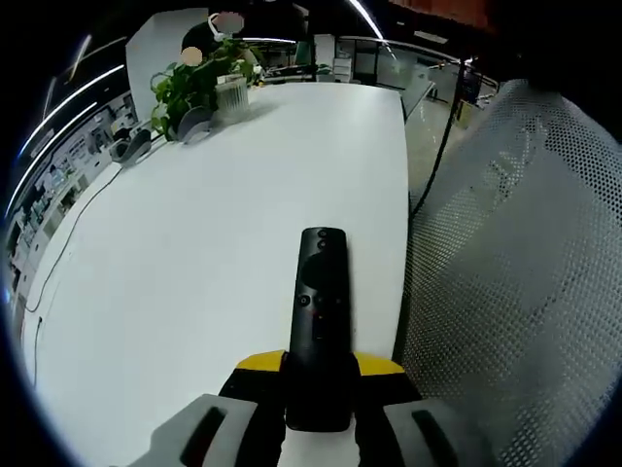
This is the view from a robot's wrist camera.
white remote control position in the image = Not in the image.
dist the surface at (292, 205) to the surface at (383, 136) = 0.268 metres.
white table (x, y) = (194, 272)
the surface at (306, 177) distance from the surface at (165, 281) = 0.200 metres.
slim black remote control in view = Y.
